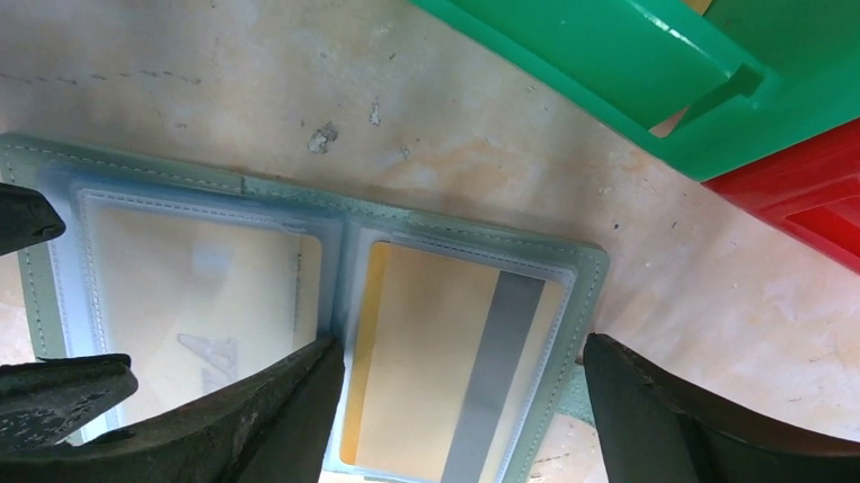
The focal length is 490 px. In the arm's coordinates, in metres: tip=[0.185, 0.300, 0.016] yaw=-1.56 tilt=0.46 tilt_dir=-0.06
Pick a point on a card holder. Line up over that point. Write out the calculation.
Card holder: pixel (210, 264)
Where the gripper would land: (465, 340)
Gap right in the picture ≈ -0.070 m
Gap up in the picture ≈ 0.027 m
Picture right, in the arm's axes = (cos(yaw), sin(yaw)) = (cos(-1.56), sin(-1.56)) = (0.011, -1.000)
Picture up, in the arm's axes = (-sin(yaw), cos(yaw)) = (1.000, 0.011)
Move = gap right × picture right + gap up × picture up = -0.070 × (0.011, -1.000) + 0.027 × (1.000, 0.011) = (0.026, 0.070) m
Goal = tip + move = (0.185, 0.300) + (0.026, 0.070) = (0.211, 0.370) m
Distance to move = √(0.026² + 0.070²) = 0.075 m
Lined up already (within 0.02 m)? 0.075 ≥ 0.02, so no
